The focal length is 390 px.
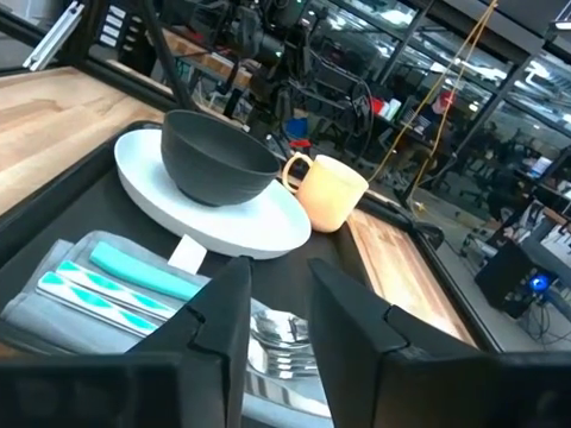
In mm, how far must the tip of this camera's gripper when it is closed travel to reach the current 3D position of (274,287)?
301

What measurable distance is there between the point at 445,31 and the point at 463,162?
1.326 m

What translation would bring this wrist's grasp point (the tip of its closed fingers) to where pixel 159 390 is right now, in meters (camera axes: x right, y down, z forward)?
(-0.011, -0.002, -0.076)

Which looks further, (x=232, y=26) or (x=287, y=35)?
(x=287, y=35)

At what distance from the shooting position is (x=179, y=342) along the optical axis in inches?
2.38

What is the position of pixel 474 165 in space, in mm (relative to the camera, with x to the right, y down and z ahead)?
(1968, -508, 4275)

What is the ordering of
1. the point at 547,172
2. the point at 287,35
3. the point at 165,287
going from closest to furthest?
the point at 165,287 < the point at 287,35 < the point at 547,172

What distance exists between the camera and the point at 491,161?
422.5 cm

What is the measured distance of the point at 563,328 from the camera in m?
3.052

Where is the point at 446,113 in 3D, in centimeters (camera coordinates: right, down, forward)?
(161.5, -101.8, 407.9)

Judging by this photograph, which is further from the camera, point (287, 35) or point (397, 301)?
point (287, 35)

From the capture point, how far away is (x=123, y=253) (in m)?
0.307

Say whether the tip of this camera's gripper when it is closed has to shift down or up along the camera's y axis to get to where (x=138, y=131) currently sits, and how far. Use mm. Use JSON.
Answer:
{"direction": "up", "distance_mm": 127}

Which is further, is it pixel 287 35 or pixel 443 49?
pixel 443 49

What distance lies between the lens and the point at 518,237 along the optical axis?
3.628 meters

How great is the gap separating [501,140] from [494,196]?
1.928 ft

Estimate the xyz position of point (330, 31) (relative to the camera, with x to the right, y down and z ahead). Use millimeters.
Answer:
(432, -1816, 3891)

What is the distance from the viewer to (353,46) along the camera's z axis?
392.8 centimetres

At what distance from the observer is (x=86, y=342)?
224 mm

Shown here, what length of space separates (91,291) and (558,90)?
15.987 ft

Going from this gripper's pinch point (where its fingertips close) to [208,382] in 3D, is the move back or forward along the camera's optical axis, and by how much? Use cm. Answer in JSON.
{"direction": "back", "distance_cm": 6.0}

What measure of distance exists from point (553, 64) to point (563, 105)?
408 millimetres

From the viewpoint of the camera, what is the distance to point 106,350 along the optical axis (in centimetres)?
22.9

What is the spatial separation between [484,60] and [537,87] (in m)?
0.583

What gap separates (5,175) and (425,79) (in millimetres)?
4222

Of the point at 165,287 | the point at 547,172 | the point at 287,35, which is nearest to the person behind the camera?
the point at 165,287

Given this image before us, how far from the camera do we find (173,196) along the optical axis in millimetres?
433
